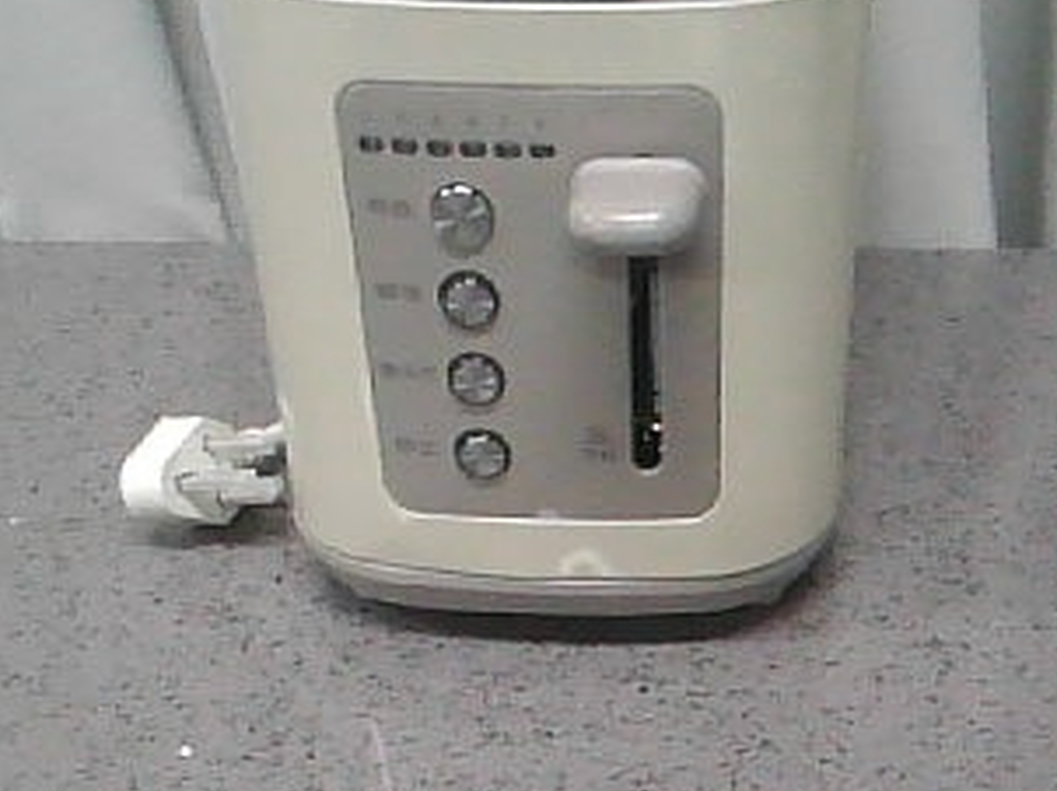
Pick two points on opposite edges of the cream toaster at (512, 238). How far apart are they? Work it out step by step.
True size ≈ 14.0 cm
Edges: (253, 238), (852, 238)
Size in pixels = 852 - 253 = 599 px
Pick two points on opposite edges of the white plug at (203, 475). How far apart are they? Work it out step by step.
True size ≈ 3.0 cm
Edges: (203, 418), (203, 523)
Size in pixels = 523 - 418 = 105 px
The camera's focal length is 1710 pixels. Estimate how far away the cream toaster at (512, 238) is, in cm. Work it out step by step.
Distance from the camera = focal length * true size / size in pixels = 1710 * 14.0 / 599 = 40.0 cm
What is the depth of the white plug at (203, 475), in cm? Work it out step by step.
Distance from the camera = focal length * true size / size in pixels = 1710 * 3.0 / 105 = 48.9 cm
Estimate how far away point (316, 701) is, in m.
0.448
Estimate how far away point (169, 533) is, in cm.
51.1
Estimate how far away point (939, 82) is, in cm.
63.2
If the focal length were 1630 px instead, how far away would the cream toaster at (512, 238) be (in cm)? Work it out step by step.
Distance from the camera = focal length * true size / size in pixels = 1630 * 14.0 / 599 = 38.1 cm
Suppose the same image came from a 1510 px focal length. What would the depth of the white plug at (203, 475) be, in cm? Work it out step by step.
Distance from the camera = focal length * true size / size in pixels = 1510 * 3.0 / 105 = 43.1 cm
